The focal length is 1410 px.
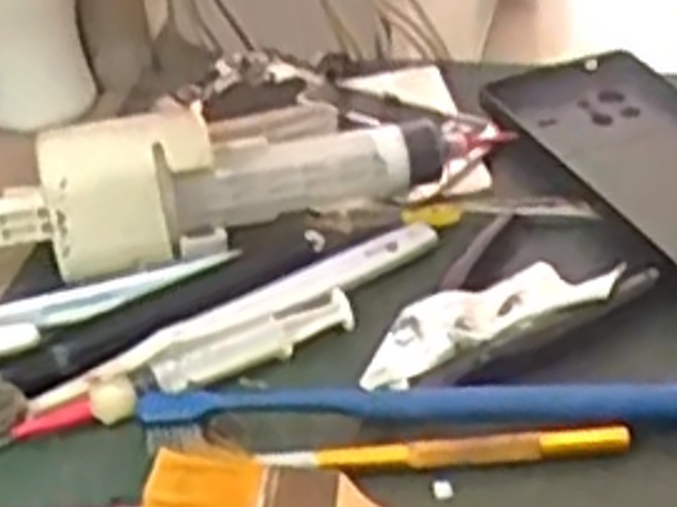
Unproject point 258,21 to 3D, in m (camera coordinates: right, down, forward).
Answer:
(-0.034, -0.103, 0.641)

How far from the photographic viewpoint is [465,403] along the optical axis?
0.434 metres

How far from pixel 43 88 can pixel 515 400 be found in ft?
0.970

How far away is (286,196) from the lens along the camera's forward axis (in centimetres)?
52.5

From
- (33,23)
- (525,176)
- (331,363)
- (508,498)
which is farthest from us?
(33,23)

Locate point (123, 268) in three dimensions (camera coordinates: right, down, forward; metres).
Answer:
(-0.075, 0.006, 0.511)

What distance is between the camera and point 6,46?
0.617m

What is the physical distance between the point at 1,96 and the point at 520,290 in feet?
0.876

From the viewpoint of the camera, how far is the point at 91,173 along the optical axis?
50.1 centimetres

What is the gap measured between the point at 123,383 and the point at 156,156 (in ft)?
0.284

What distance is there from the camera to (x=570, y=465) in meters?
0.425

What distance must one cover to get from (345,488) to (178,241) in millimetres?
144

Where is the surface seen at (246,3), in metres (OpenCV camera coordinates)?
(-0.039, -0.109, 0.632)

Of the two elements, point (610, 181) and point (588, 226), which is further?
point (610, 181)

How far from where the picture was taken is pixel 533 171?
55.2cm

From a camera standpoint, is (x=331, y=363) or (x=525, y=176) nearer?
(x=331, y=363)

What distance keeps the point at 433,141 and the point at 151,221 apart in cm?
10.5

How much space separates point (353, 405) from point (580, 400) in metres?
0.071

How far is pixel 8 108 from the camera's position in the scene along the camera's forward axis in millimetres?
633

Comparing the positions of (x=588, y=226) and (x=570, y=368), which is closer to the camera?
(x=570, y=368)

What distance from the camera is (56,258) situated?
0.511 m

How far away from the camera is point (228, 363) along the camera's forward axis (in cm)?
47.0

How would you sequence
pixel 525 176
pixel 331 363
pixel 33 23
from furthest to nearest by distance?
pixel 33 23, pixel 525 176, pixel 331 363
